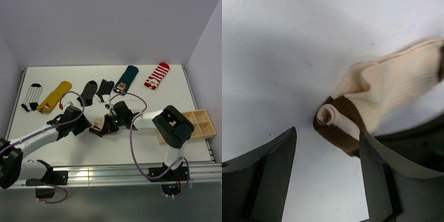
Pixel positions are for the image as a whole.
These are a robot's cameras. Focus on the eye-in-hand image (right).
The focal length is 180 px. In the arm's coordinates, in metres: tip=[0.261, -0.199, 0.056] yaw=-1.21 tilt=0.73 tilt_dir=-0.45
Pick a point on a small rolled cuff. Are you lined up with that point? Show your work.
Small rolled cuff: pixel (327, 115)
Going straight down, the gripper lands at: (304, 114)
Error right in the picture ~ 0.017 m
Error up in the picture ~ 0.001 m
Picture right, in the arm's axes = (cos(yaw), sin(yaw)) = (cos(-1.21), sin(-1.21)) = (0.353, -0.936)
Picture up, in the arm's axes = (-sin(yaw), cos(yaw)) = (0.936, 0.353)
Move = error right * picture right + error up * picture up = 0.017 * (0.353, -0.936) + 0.001 * (0.936, 0.353) = (0.007, -0.016) m
New position = tip + move = (0.261, -0.199) + (0.007, -0.016) = (0.268, -0.215) m
Distance to move = sqrt(0.007**2 + (-0.016)**2) = 0.017 m
Lined up (within 0.02 m)? 0.017 < 0.02, so yes
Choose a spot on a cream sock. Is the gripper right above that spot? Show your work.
Cream sock: pixel (386, 87)
Going straight down, the gripper lands at: (304, 114)
Error right in the picture ~ 0.098 m
Error up in the picture ~ 0.018 m
Picture right, in the arm's axes = (cos(yaw), sin(yaw)) = (cos(-1.21), sin(-1.21)) = (0.353, -0.936)
Picture up, in the arm's axes = (-sin(yaw), cos(yaw)) = (0.936, 0.353)
Move = error right * picture right + error up * picture up = 0.098 * (0.353, -0.936) + 0.018 * (0.936, 0.353) = (0.051, -0.085) m
New position = tip + move = (0.261, -0.199) + (0.051, -0.085) = (0.312, -0.284) m
Distance to move = sqrt(0.051**2 + (-0.085)**2) = 0.099 m
Lined up (within 0.02 m)? 0.099 >= 0.02, so no
